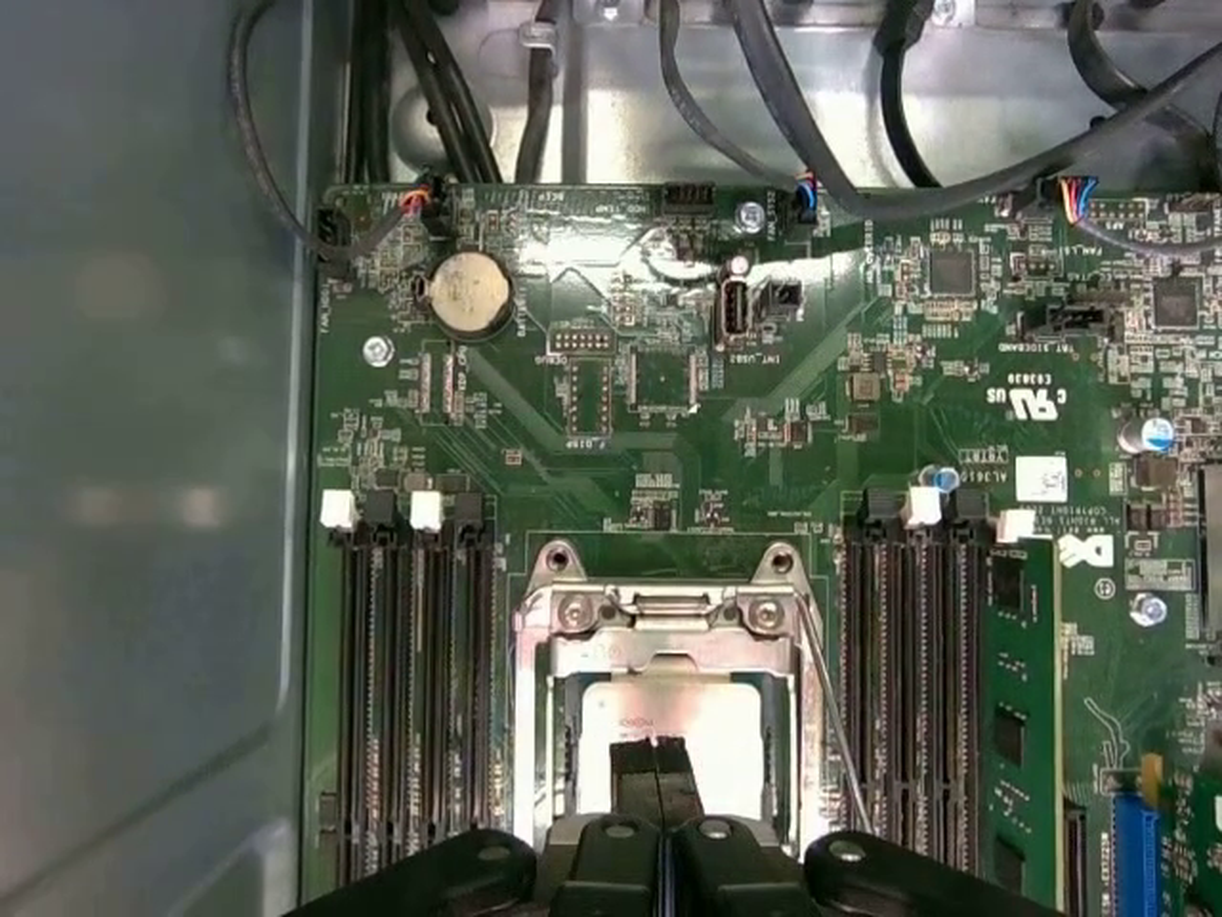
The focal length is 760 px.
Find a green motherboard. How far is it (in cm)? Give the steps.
Pixel: (690, 377)
Edges: (311, 538), (1207, 556)
Size in the image = sqrt((1207 - 311)^2 + (556 - 538)^2) = 896 px
Real size ≈ 22.6 cm
Depth = focal length * real size / size in the image = 760 * 22.6 / 896 = 19.2 cm
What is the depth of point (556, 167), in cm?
21.0
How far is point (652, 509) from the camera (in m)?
0.190
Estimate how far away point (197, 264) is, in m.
0.143
